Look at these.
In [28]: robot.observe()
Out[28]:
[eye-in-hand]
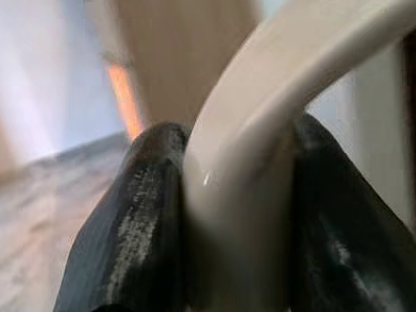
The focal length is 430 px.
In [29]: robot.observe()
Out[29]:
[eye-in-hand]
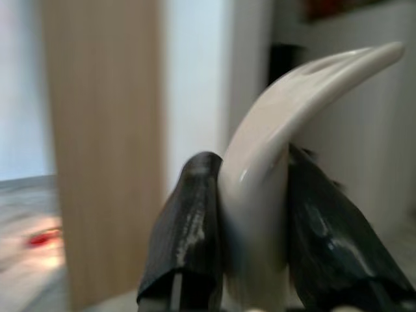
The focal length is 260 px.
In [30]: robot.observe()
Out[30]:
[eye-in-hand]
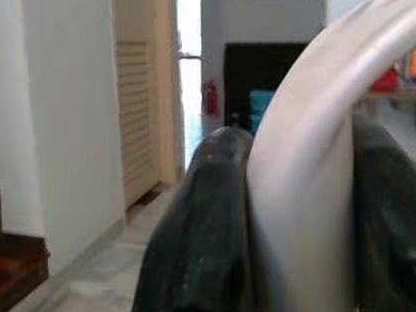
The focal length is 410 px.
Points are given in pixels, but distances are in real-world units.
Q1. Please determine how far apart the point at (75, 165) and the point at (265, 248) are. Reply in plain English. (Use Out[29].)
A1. ~975 mm

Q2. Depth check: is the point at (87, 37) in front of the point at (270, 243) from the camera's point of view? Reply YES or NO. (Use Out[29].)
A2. NO

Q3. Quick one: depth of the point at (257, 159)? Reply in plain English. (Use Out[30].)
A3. Roughly 68 mm.

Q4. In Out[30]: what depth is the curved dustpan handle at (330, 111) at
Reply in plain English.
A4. 60 mm from the camera.

